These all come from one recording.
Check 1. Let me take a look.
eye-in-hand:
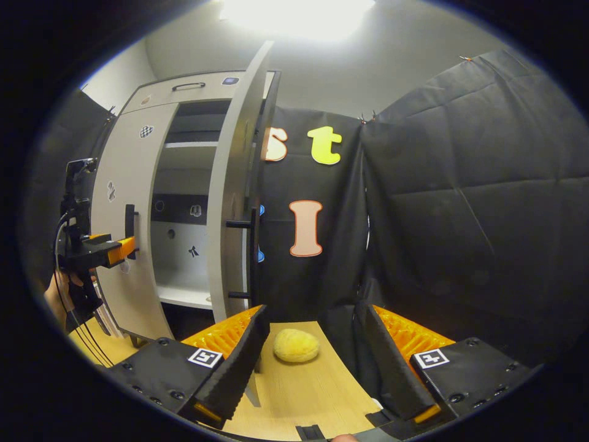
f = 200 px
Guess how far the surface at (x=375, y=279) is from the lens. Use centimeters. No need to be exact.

89 centimeters

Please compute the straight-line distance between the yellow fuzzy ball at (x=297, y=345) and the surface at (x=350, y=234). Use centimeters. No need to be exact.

66 centimeters

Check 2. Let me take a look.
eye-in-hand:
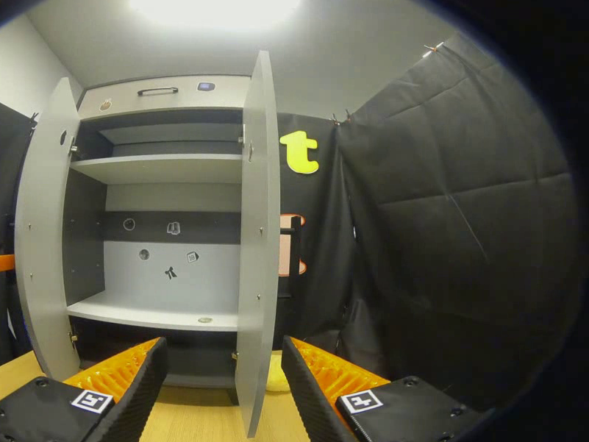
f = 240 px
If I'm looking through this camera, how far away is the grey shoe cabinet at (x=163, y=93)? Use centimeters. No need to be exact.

46 centimeters

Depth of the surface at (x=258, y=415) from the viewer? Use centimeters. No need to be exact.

25 centimeters

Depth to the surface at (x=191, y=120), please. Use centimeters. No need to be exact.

56 centimeters

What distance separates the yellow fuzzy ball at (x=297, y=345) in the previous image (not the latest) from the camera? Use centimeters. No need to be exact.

55 centimeters

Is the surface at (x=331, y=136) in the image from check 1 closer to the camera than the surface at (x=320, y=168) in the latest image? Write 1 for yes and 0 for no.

1

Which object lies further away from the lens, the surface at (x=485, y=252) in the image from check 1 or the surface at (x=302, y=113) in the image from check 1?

the surface at (x=302, y=113) in the image from check 1

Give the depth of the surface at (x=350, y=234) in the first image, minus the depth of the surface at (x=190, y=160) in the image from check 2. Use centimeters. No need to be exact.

48 centimeters

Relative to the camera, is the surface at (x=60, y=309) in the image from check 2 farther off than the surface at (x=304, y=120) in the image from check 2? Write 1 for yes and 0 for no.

0

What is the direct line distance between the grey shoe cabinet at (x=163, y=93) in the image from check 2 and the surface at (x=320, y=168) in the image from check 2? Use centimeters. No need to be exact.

83 centimeters

